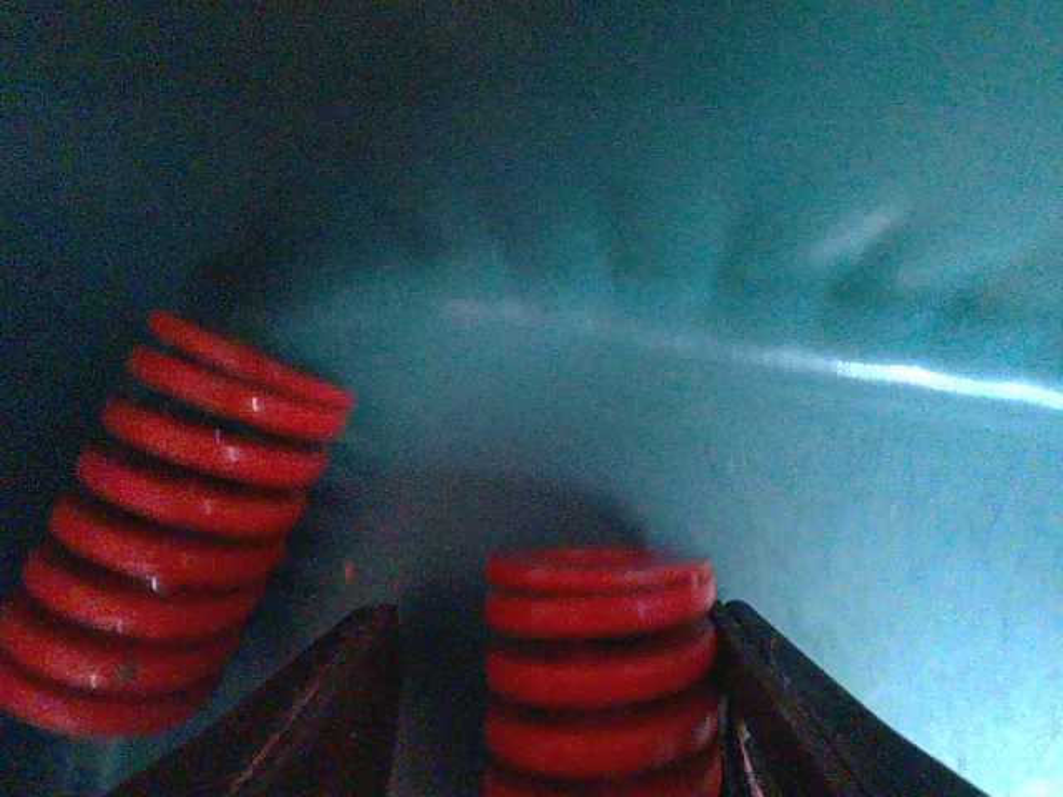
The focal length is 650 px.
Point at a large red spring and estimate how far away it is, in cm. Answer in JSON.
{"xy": [123, 621], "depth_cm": 7.8}
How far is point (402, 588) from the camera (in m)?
0.101
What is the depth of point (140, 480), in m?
0.079
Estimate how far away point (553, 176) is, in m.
0.069
